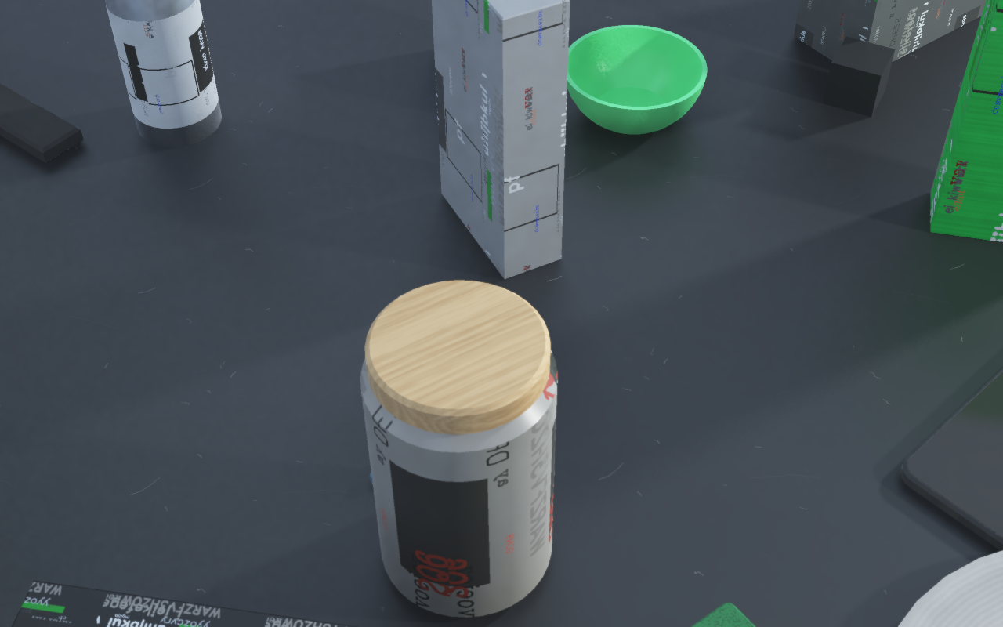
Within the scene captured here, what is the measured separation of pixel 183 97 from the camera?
2.741 ft

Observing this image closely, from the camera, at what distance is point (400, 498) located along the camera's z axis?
560mm

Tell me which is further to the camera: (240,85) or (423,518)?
(240,85)

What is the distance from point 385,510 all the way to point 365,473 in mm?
97

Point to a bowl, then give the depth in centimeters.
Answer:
(635, 77), 89.4 centimeters

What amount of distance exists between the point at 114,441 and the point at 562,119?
287 mm

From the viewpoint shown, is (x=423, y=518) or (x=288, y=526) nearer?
(x=423, y=518)

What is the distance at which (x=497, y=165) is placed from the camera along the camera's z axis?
720 millimetres

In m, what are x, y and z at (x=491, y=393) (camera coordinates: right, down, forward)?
(-0.004, 0.031, 0.518)

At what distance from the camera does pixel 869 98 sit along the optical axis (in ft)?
2.845

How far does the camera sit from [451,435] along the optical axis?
524mm

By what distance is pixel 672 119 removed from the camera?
33.04 inches

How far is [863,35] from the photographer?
0.884 meters

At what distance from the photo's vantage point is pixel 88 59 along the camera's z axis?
3.044ft

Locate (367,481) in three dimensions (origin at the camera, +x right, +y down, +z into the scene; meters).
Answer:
(-0.067, 0.084, 0.671)

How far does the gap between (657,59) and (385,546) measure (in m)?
0.423

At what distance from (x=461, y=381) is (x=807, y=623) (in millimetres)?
213

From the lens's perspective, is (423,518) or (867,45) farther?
(867,45)
